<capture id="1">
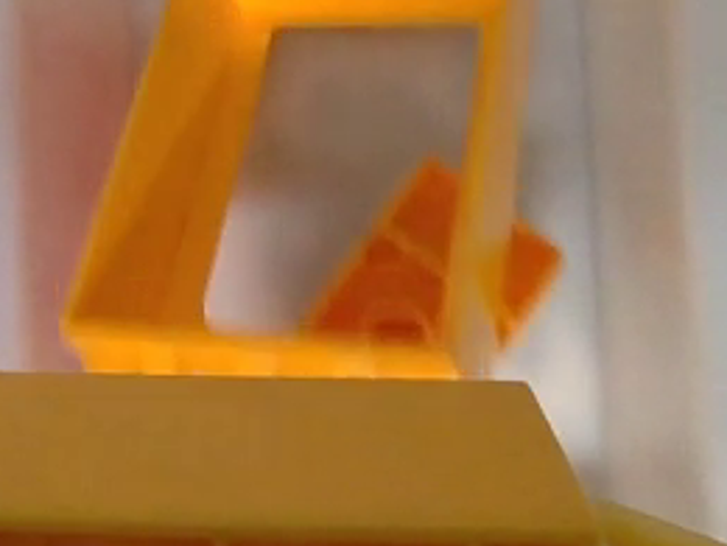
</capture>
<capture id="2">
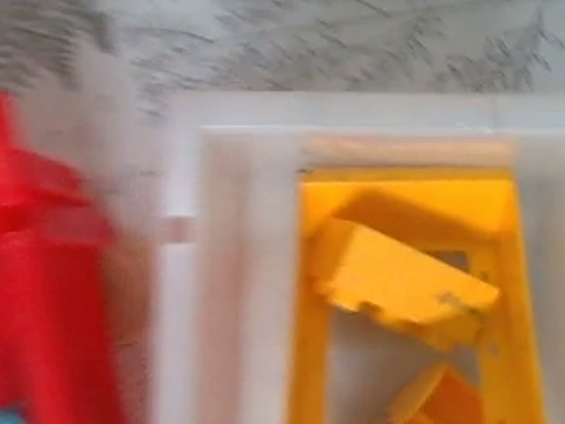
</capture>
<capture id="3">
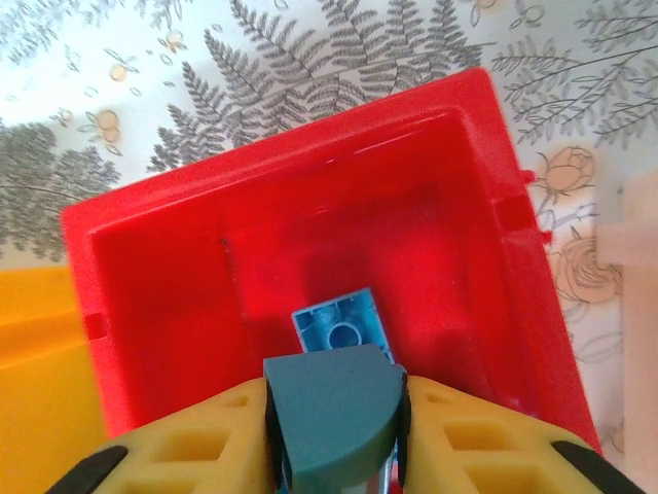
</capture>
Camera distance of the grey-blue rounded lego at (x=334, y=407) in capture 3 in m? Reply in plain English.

0.078 m from the camera.

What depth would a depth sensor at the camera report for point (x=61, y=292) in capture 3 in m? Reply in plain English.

It's roughly 0.165 m from the lens.

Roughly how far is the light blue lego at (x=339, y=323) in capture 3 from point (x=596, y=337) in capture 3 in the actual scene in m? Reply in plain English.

Straight line: 0.101 m.

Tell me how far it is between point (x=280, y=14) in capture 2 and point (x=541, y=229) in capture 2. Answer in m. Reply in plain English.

0.115 m or so.

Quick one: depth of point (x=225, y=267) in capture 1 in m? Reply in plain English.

Its depth is about 0.242 m.

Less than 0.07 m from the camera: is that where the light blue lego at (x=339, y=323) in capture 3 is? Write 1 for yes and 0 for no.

0

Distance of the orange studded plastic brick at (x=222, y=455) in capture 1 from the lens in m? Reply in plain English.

Maybe 0.077 m.

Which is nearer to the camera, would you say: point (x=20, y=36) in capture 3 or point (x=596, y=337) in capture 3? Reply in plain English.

Point (x=596, y=337) in capture 3 is in front.

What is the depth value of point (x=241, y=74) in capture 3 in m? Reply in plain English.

It's 0.184 m away.

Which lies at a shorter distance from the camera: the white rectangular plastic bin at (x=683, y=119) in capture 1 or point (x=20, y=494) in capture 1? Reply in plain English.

Going with point (x=20, y=494) in capture 1.

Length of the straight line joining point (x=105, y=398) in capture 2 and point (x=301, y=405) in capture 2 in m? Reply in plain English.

Looks like 0.074 m.

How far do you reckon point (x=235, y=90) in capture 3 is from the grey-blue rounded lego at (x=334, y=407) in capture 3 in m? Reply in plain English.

I'd say 0.155 m.

